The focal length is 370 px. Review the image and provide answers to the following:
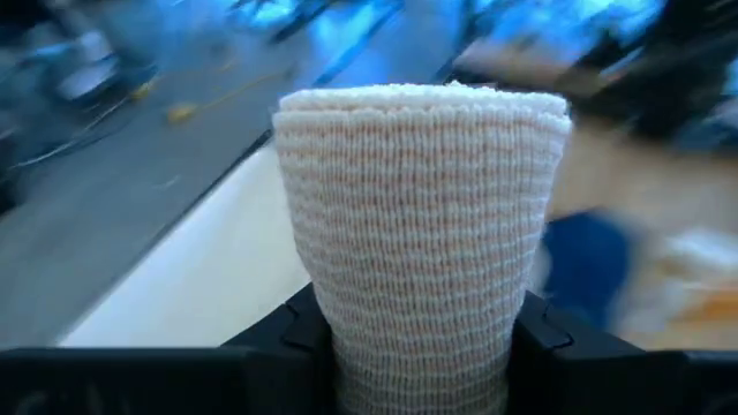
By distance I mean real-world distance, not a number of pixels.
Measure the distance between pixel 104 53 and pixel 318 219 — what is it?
339.1 cm

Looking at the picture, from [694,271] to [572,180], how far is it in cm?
18.9

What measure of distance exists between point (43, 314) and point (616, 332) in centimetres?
215.0

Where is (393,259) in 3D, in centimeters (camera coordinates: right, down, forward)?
(0.3, 0.8, 6.1)

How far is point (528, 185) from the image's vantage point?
2.44 inches

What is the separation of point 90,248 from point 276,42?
1.89 meters

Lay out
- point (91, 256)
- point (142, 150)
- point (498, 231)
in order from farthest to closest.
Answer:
point (142, 150)
point (91, 256)
point (498, 231)

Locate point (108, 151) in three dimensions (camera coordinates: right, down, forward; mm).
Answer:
(-1650, -374, 2312)

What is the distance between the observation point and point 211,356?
0.04 metres

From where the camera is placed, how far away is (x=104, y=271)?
172.5 cm

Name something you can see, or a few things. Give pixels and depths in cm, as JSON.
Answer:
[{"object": "white gauze roll", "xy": [421, 219], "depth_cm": 5.9}]

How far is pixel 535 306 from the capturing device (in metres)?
0.07

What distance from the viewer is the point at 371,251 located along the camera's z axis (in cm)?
6.2

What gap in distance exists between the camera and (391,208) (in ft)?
0.19

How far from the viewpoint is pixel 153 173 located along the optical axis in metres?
2.10

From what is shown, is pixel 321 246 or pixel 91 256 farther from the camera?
pixel 91 256

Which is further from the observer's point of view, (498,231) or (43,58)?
(43,58)

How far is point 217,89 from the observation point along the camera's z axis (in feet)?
8.34
